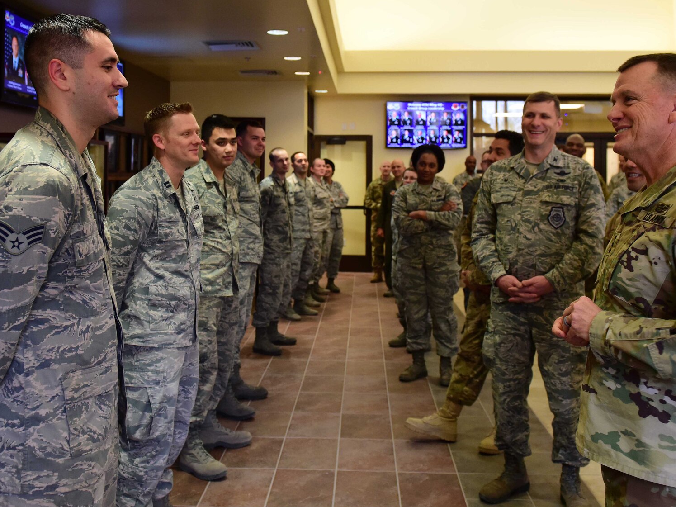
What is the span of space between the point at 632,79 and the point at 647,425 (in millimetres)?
821

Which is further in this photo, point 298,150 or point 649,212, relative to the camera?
point 298,150

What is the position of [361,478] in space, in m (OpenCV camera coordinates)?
(0.12, 1.13, 3.18)

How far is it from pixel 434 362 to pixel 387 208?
2831 mm

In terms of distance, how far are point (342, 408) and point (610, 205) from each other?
2.86 meters

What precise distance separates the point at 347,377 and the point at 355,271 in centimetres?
647

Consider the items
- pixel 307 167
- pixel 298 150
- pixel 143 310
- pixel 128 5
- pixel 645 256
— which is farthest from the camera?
pixel 298 150

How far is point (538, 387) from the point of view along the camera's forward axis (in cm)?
467

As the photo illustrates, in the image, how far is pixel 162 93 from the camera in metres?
8.68

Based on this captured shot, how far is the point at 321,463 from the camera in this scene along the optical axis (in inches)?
132

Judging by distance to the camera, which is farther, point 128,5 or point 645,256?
point 128,5

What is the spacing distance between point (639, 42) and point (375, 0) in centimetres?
435

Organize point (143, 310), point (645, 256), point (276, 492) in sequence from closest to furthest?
point (645, 256) < point (143, 310) < point (276, 492)

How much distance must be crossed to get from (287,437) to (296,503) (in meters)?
0.82

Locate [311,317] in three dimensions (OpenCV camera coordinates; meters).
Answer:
(-0.30, 0.74, 7.33)

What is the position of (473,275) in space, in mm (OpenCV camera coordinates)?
(727, 119, 3406)

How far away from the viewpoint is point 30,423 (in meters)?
1.47

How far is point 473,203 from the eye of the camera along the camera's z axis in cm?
389

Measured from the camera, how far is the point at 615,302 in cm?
151

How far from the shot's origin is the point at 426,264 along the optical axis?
4845mm

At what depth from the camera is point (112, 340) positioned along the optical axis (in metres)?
1.66

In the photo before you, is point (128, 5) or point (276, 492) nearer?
point (276, 492)

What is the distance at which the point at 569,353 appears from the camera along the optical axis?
2.71 meters
